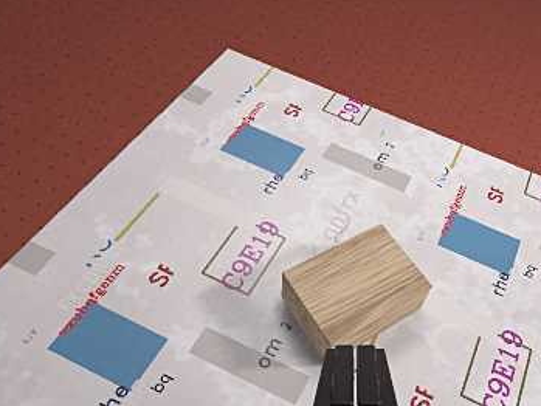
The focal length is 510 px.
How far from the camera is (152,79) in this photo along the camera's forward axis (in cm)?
136.0

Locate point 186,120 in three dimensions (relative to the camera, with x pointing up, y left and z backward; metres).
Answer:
(0.057, 0.055, -0.375)

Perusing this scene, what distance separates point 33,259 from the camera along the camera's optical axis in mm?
306

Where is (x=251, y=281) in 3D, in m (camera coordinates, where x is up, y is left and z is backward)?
(-0.045, 0.009, -0.296)

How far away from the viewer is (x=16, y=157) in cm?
119.8

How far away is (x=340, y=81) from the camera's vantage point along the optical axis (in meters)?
1.377

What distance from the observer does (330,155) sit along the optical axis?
0.356 metres

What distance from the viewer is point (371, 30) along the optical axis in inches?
59.85

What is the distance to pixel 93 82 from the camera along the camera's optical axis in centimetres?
134.8

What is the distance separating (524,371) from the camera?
0.852ft
